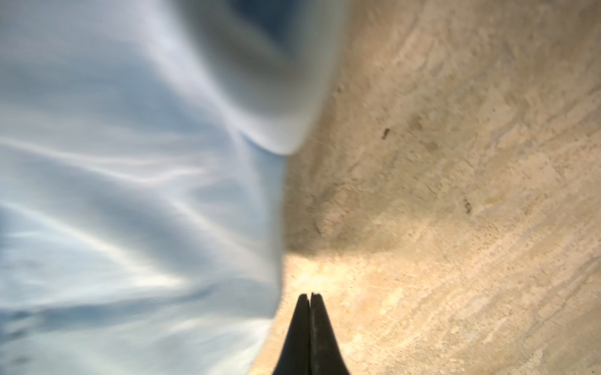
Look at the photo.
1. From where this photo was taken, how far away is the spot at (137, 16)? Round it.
~6 cm.
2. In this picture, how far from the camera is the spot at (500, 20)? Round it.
~8 cm.
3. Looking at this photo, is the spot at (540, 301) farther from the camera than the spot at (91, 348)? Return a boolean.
True
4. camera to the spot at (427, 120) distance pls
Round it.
~9 cm.
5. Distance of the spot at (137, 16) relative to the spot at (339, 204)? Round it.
~10 cm.
